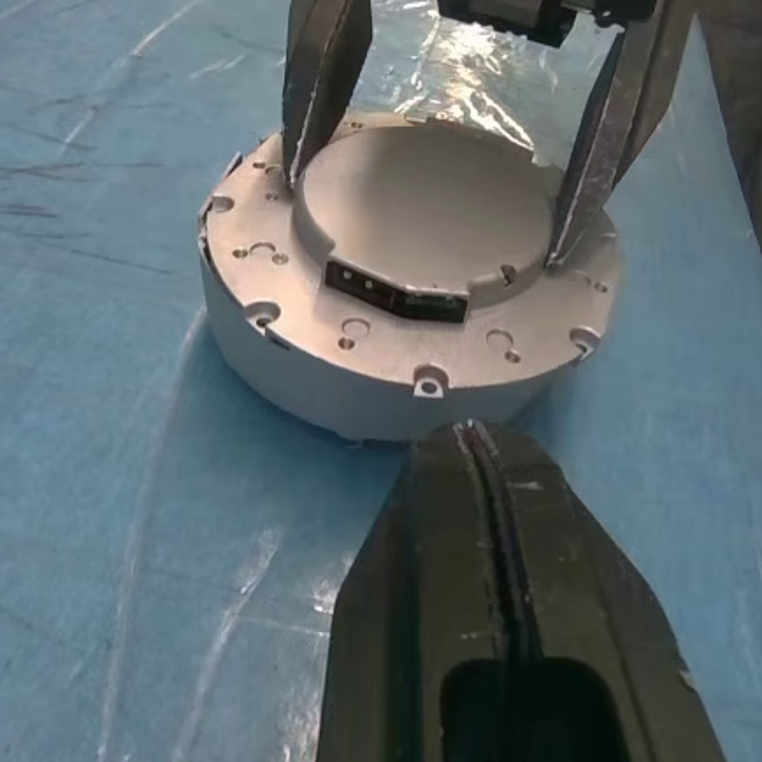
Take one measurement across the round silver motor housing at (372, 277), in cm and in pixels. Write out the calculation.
Real size: about 8.9 cm
Edges: (204, 277), (617, 277)
Size in the image = 617 - 204 = 413 px
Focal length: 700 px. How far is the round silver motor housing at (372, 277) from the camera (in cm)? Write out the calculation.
Depth = focal length * real size / size in the image = 700 * 8.9 / 413 = 15.1 cm
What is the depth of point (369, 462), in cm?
15.8
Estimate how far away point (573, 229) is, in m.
0.145
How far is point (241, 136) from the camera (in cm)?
23.5
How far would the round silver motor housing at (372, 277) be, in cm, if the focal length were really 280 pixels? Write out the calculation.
Depth = focal length * real size / size in the image = 280 * 8.9 / 413 = 6.0 cm
